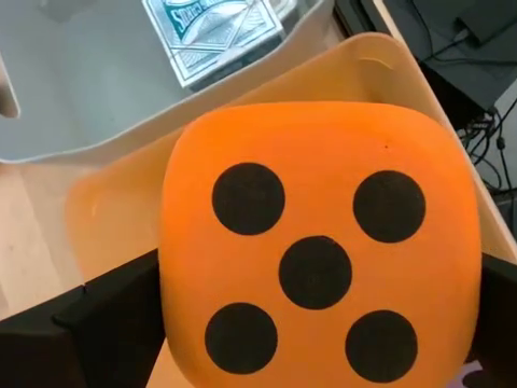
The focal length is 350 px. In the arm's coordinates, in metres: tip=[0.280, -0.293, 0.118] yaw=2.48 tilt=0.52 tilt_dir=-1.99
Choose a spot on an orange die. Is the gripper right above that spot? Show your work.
Orange die: pixel (322, 268)
Going straight down, the gripper lands at: (308, 255)
Error right in the image ≈ 0.004 m
Error up in the image ≈ -0.002 m
Image right, in the arm's axes = (cos(yaw), sin(yaw)) = (cos(2.48), sin(2.48)) = (-0.789, 0.614)
Image up, in the arm's axes = (-sin(yaw), cos(yaw)) = (-0.614, -0.789)
Move = error right · image right + error up · image up = 0.004 · (-0.789, 0.614) + (-0.002) · (-0.614, -0.789) = (-0.002, 0.004) m
Goal = tip + move = (0.280, -0.293) + (-0.002, 0.004) = (0.278, -0.289) m
Length of the move = √((-0.002)² + 0.004²) = 0.004 m
Lined up (within 0.02 m)? 0.004 < 0.02, so yes
